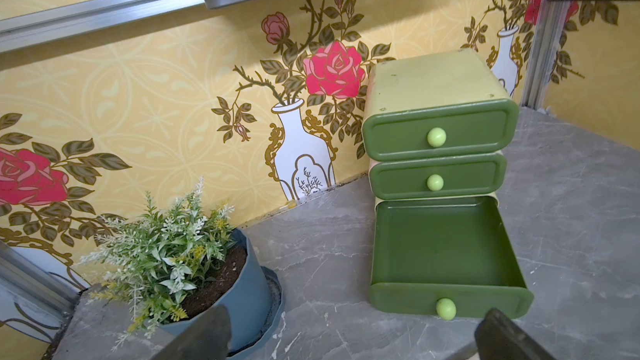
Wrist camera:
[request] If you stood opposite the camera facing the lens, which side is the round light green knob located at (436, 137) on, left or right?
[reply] left
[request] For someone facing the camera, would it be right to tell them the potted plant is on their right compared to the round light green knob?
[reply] yes
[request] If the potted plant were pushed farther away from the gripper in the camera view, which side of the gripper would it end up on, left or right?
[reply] left
